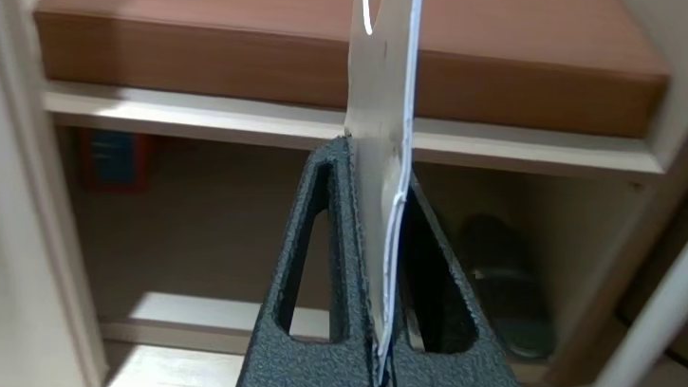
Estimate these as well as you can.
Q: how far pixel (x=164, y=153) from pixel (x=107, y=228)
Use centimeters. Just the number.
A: 20.9
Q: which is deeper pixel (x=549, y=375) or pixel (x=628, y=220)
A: pixel (x=549, y=375)
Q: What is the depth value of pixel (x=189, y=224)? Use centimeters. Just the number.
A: 104.6
